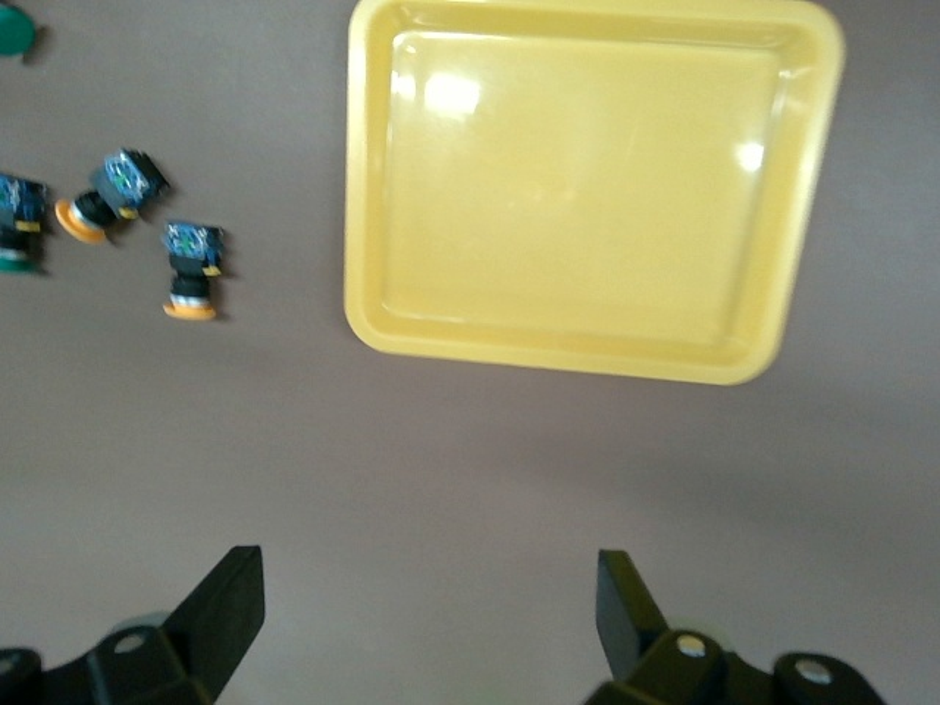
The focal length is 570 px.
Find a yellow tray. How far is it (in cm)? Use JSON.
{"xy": [586, 362], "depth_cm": 45.2}
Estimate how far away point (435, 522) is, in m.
0.525
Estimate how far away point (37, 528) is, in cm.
56.8
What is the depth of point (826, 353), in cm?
45.1
